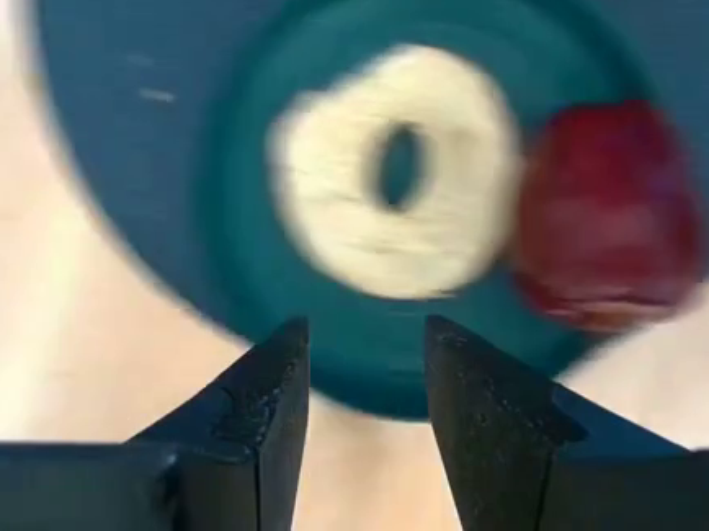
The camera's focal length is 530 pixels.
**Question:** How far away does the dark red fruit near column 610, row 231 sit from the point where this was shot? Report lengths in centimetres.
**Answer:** 17.2

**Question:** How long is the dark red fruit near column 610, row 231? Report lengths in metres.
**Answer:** 0.081

